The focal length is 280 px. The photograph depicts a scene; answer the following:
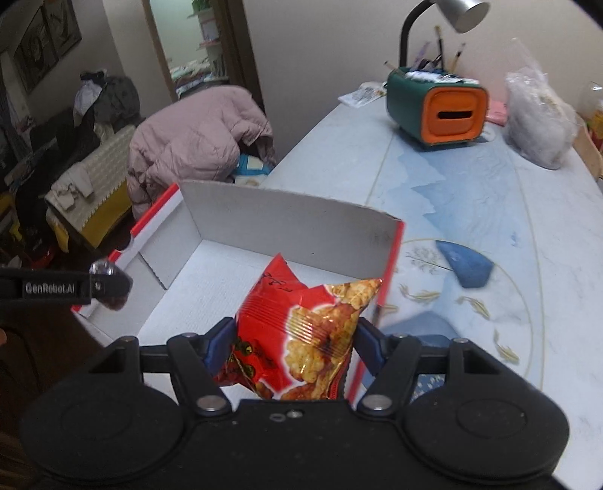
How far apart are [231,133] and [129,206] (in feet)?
3.493

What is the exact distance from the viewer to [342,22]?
0.717 m

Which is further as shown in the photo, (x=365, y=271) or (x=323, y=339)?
(x=365, y=271)

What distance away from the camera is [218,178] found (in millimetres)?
857

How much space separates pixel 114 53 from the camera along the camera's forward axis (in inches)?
44.06

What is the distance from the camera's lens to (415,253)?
1.119 ft

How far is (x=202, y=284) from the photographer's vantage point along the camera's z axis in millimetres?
351

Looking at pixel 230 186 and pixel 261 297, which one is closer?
pixel 261 297

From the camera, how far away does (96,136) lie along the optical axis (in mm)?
1260

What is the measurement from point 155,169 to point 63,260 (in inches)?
55.85

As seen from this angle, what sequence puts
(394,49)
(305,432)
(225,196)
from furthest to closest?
1. (394,49)
2. (225,196)
3. (305,432)

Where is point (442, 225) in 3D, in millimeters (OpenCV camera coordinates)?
(211, -45, 364)

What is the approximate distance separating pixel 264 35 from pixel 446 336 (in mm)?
1174

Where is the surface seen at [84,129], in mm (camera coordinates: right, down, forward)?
(-1320, -790, 1246)

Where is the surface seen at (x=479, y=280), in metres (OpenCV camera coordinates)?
(0.233, 0.030, 0.300)

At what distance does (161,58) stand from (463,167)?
2.022 metres

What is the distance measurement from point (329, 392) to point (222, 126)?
3.070 feet

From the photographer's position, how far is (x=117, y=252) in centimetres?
26.2

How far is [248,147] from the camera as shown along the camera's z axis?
39.27 inches

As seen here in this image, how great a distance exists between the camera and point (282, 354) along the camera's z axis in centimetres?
11.4

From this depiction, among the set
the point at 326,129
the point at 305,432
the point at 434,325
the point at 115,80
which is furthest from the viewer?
the point at 115,80

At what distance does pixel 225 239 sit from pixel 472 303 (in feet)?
1.087

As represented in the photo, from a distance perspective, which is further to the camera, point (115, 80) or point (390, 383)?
point (115, 80)
